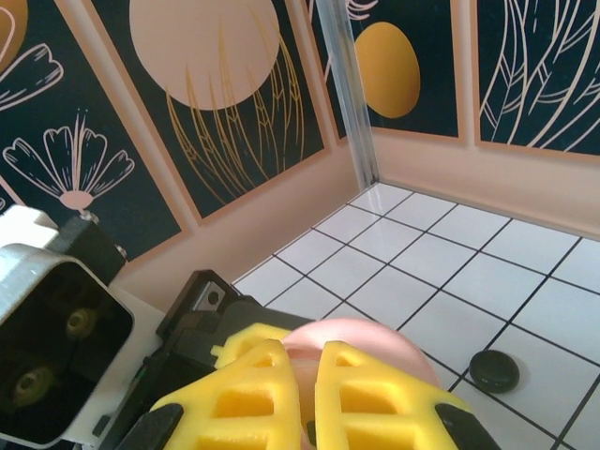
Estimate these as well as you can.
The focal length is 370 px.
In camera coordinates, the point at (460, 189) has a depth of 713 millimetres.
The point at (476, 287) appears at a camera distance of 517 millimetres.
The distance from the camera to the point at (395, 97) is 725 millimetres.
The point at (90, 405) appears at a camera distance of 128 millimetres.
The point at (462, 296) sits 512 millimetres from the camera.
The camera sees the point at (362, 93) at a depth of 787 millimetres.
